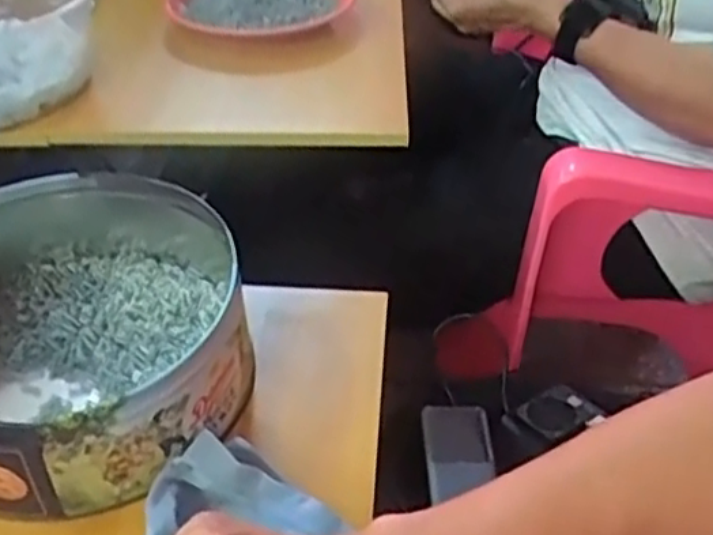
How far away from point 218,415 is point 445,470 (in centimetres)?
24.9

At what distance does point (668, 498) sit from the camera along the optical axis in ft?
1.185

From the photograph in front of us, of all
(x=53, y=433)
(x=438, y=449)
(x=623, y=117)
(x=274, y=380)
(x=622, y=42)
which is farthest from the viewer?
(x=623, y=117)

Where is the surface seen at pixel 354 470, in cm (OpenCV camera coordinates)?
(-0.1, 10.4, 43.6)

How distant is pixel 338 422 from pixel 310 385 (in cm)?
3.0

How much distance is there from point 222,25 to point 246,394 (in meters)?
0.484

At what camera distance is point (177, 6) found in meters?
0.881

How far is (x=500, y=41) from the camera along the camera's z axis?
1.044 meters

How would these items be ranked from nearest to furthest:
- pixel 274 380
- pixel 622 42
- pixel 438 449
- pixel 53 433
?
pixel 53 433, pixel 274 380, pixel 438 449, pixel 622 42

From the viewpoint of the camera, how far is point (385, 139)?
2.338ft

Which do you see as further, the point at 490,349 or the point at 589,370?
the point at 589,370

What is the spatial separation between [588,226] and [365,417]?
14.52 inches

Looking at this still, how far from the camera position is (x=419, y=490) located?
611mm

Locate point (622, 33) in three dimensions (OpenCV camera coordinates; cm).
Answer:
(22.9, -20.1, 73.0)

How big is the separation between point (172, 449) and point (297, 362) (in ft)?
0.348

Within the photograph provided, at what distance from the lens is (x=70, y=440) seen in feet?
1.205

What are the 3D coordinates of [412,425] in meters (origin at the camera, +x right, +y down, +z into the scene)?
(0.043, 0.119, 0.642)

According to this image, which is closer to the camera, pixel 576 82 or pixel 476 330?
pixel 476 330

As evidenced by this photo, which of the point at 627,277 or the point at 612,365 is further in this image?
the point at 612,365

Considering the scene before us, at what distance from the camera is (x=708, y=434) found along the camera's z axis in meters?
0.363

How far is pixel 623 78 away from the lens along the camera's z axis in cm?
78.3

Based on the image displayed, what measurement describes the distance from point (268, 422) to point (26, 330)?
15.5 centimetres

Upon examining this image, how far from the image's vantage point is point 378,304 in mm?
528
